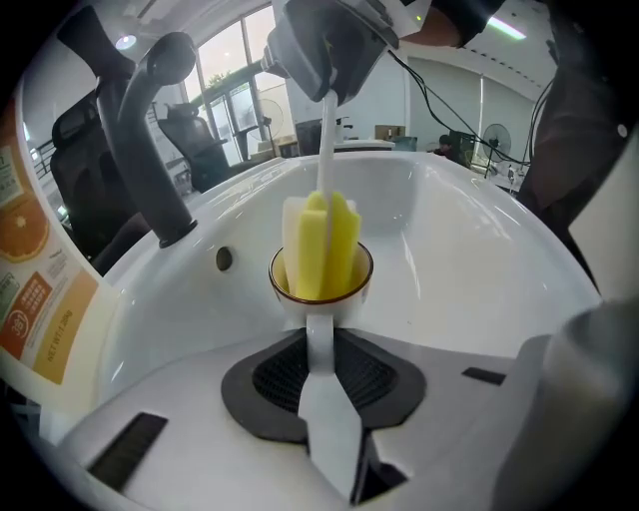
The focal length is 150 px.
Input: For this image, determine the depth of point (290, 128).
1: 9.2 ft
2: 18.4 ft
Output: 1
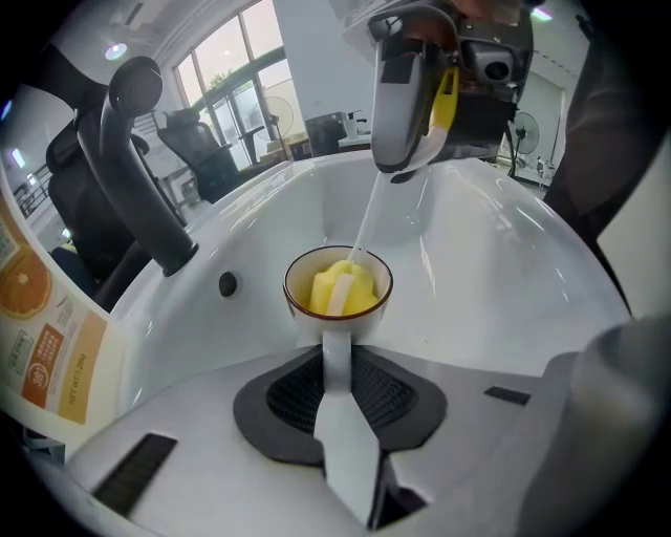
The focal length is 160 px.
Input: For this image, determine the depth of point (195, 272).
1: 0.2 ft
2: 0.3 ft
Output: 2
